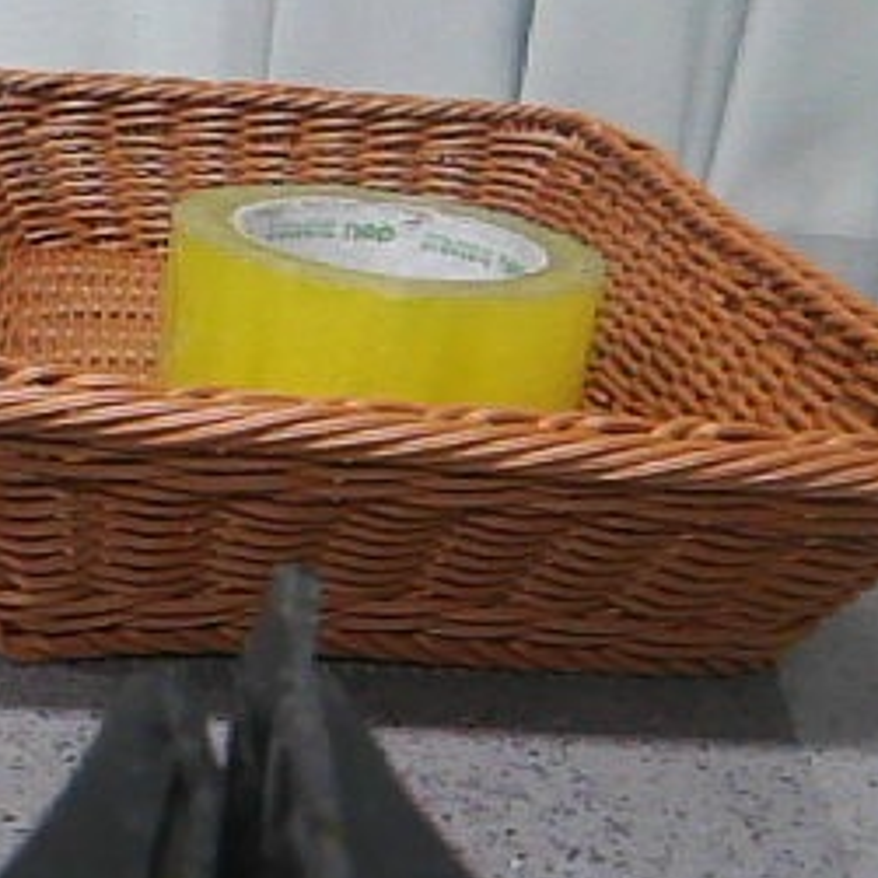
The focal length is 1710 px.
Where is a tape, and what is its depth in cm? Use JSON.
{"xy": [320, 292], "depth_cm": 38.8}
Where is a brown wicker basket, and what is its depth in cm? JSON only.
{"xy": [771, 449], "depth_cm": 30.9}
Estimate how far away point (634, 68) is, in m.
0.77
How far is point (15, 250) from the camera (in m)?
0.58
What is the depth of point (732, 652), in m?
0.36
